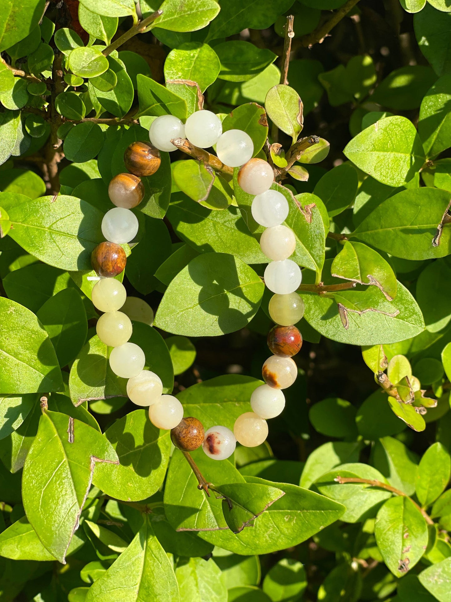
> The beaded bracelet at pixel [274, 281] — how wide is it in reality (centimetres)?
About 4.6cm.
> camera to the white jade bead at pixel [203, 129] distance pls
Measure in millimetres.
Somewhere near 171mm.
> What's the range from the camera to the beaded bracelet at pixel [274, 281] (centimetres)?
18.1cm or so.
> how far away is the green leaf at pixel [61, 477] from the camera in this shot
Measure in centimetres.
It's roughly 16.8cm from the lens.
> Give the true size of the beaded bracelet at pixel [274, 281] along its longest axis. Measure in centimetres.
I make the beaded bracelet at pixel [274, 281] about 7.6cm.
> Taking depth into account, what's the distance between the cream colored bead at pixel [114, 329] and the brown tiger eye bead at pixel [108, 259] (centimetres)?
Around 1.7cm.
